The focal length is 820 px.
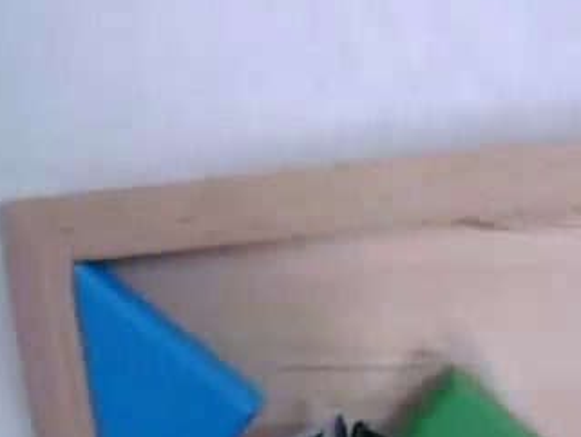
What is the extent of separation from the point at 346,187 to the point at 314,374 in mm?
30

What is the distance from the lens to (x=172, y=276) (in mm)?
127

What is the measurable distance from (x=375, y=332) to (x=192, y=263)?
29 millimetres

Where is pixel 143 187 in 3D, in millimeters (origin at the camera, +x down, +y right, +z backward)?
(-4, -20, -120)

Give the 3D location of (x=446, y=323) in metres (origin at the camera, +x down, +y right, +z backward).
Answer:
(0.016, 0.023, -0.121)

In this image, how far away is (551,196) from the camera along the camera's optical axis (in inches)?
4.47

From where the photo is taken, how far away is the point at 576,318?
117mm

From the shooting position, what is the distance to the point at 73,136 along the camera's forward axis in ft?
0.42

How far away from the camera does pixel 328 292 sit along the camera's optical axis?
124 mm

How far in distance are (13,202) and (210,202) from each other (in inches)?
1.11

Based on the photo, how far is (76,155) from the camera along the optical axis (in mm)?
128

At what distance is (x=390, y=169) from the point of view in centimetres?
11.5

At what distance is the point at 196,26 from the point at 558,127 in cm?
5.4

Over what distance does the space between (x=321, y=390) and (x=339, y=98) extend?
1.73 inches

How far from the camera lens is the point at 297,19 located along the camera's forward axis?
0.12 meters

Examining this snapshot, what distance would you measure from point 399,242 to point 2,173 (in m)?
0.06

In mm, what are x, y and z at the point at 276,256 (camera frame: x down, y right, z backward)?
(6, -2, -124)

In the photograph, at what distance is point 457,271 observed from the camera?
120 millimetres
